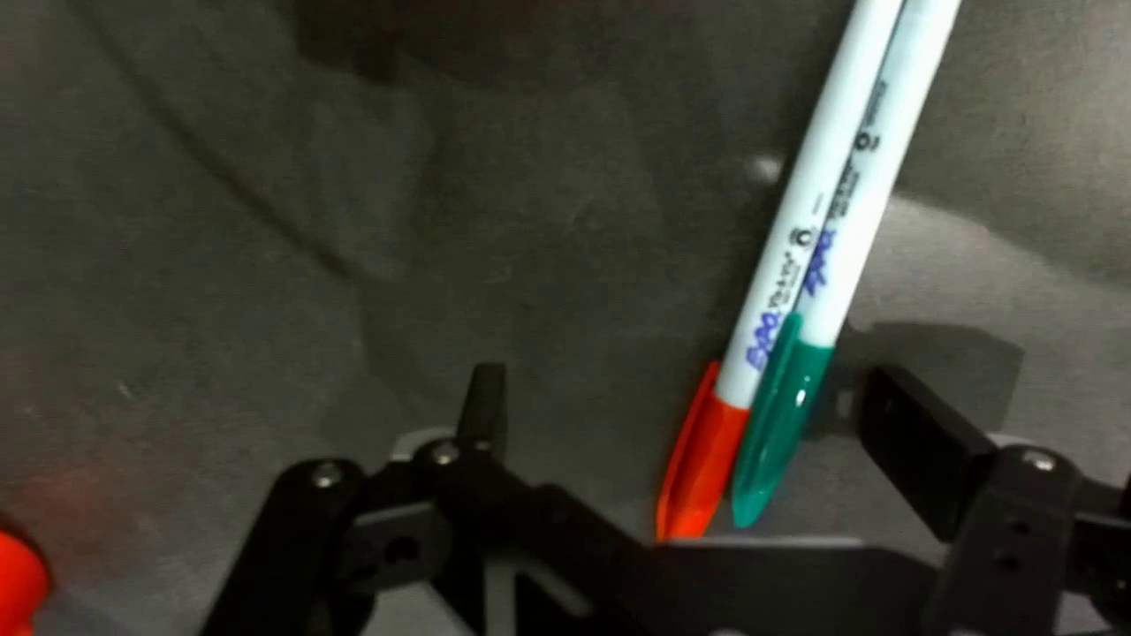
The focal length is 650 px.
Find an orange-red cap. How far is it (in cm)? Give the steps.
Location: (709, 440)
Endpoints: (675, 447), (731, 465)
Apparent size = sqrt((731 - 675)**2 + (465 - 447)**2) = 59 px
Physical size ~ 1.5 cm
Depth = focal length * physical size / apparent size = 650 * 1.5 / 59 = 16.5 cm
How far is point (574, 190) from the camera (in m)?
0.155
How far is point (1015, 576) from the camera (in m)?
0.080
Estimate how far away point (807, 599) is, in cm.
8.4
